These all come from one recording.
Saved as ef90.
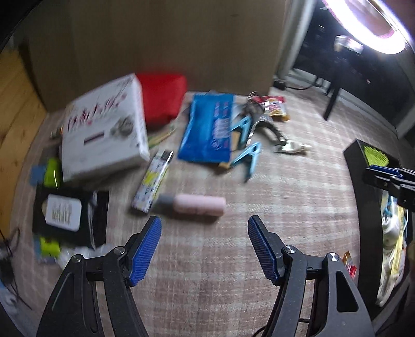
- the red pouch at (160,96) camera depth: 193 mm
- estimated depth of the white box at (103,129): 142 mm
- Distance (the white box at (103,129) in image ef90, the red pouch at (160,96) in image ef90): 92 mm
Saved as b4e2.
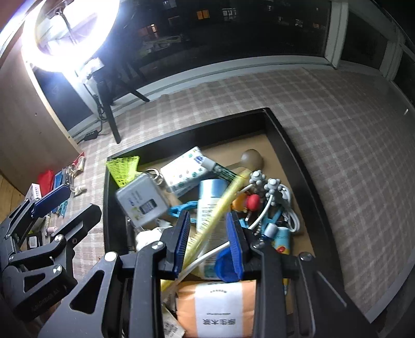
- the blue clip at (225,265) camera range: 158 mm
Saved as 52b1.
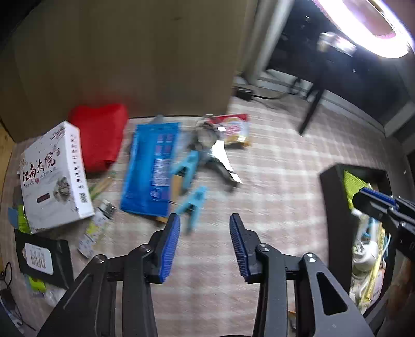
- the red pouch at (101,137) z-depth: 160 mm
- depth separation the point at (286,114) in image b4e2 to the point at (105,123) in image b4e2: 93 mm
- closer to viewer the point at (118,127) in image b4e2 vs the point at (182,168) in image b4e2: The point at (182,168) in image b4e2
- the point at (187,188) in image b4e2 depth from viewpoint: 231 mm
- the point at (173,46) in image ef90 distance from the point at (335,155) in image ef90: 317 mm
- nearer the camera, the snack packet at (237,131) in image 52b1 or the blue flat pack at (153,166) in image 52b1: The blue flat pack
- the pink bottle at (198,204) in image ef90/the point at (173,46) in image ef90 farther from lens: The point at (173,46) in image ef90
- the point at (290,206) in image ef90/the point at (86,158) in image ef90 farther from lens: The point at (290,206) in image ef90
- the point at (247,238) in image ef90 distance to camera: 153 mm
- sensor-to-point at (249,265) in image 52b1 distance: 69 mm
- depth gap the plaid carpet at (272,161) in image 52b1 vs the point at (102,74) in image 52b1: 70 mm
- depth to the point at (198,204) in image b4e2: 210 mm
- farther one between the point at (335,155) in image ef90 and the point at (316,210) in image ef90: The point at (335,155) in image ef90
